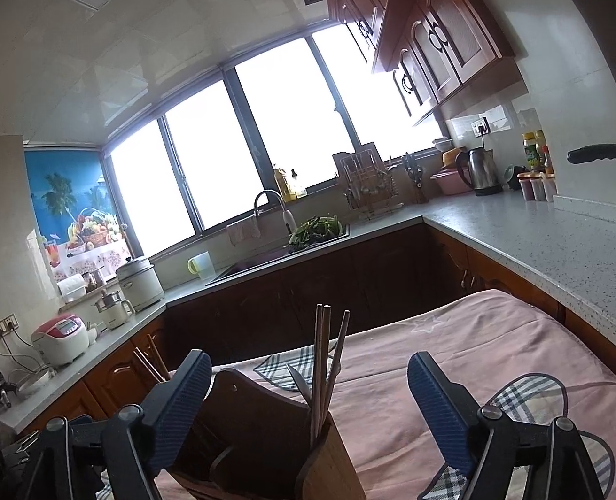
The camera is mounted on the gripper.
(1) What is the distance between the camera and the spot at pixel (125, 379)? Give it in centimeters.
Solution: about 102.6 cm
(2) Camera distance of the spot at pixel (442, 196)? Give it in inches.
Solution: about 60.0 in
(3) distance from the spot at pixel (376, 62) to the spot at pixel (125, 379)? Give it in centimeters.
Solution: about 215.0 cm
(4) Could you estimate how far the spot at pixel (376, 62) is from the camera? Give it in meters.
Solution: about 1.440 m
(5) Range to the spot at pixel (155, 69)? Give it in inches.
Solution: about 59.1 in
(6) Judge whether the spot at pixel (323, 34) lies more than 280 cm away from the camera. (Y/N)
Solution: N
